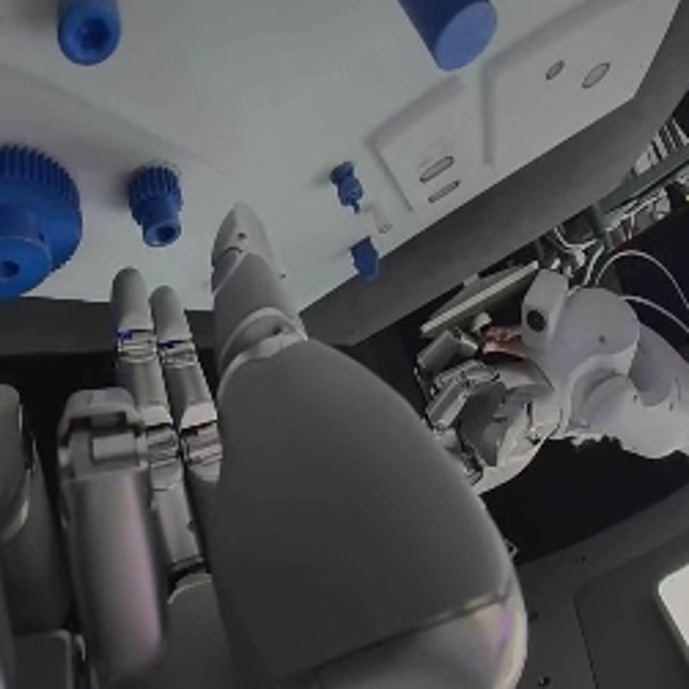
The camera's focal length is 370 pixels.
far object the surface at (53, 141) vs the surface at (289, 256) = surface at (289, 256)
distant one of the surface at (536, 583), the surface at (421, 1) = surface at (536, 583)
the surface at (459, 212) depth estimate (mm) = 354
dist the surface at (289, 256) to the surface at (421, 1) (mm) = 202
